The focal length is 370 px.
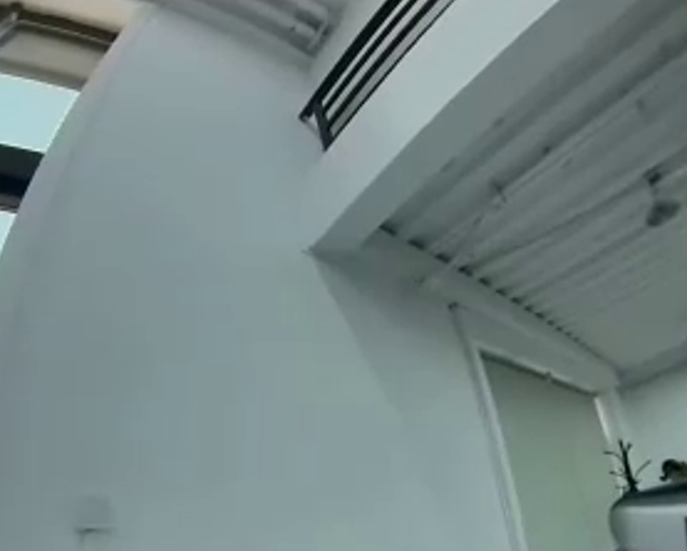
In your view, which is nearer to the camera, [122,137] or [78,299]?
[78,299]

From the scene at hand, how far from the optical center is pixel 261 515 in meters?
0.890

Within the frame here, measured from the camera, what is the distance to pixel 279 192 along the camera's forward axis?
186.7 centimetres

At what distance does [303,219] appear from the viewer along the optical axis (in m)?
1.844

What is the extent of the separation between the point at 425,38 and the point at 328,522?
1.834m

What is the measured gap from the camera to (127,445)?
788 mm

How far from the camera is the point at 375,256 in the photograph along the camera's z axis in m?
1.921

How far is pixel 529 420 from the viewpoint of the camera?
2.624 metres

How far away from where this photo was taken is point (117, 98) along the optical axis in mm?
1581

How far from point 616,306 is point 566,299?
625 millimetres

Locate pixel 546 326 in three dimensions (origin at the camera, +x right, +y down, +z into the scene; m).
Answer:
(1.730, 0.365, 3.045)

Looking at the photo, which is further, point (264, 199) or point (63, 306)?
point (264, 199)

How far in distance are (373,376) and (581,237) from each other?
167.6 cm

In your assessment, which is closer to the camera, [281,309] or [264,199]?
[281,309]

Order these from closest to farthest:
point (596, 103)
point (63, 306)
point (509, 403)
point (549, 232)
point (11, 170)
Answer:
point (63, 306) → point (11, 170) → point (596, 103) → point (549, 232) → point (509, 403)

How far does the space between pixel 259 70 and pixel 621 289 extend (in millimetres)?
3183

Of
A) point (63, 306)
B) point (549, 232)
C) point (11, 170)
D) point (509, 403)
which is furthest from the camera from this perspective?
point (509, 403)

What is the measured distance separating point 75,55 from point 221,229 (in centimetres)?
202.3

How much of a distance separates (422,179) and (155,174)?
3.510ft

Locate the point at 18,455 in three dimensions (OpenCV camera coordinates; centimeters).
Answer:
(-75.8, 38.1, 60.6)

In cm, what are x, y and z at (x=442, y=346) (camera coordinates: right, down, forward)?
(54.5, 37.0, 201.1)

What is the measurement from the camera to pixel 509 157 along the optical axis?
1773 mm

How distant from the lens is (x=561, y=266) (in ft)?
8.113
